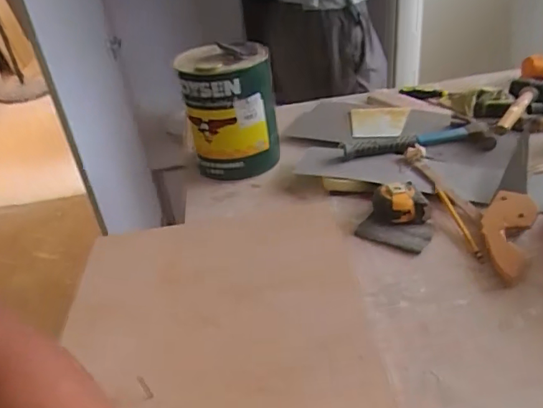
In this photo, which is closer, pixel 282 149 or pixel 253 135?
pixel 253 135

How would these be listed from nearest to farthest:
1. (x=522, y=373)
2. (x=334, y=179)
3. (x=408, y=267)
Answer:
(x=522, y=373) → (x=408, y=267) → (x=334, y=179)

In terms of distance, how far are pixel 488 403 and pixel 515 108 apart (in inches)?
24.21

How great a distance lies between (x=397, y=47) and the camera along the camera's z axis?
1.710m

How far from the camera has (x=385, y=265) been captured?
65.7cm

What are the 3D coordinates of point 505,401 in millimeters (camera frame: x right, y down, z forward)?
(234, 198, 481)

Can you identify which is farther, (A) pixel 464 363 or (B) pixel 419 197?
(B) pixel 419 197

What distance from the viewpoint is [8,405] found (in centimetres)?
26.9

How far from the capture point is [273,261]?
2.228 feet

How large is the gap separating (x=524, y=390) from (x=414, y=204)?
30.6cm

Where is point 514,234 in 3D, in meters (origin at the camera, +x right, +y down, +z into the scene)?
(0.328, 0.041, 0.649)

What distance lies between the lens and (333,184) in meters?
0.809

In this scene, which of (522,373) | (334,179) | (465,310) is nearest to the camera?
(522,373)

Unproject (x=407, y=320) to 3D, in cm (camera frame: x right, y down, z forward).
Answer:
(16.3, 14.0, 58.1)

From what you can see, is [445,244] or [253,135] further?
[253,135]

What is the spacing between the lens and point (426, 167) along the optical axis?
80.3 cm

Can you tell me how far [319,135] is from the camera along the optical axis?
39.40 inches

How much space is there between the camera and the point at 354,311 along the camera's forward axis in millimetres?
591

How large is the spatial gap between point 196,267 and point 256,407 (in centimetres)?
24.5

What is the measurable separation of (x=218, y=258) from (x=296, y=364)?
0.739 feet

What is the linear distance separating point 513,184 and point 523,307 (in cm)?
24.5

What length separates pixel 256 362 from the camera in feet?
1.736

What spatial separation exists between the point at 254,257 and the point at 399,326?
0.222 metres
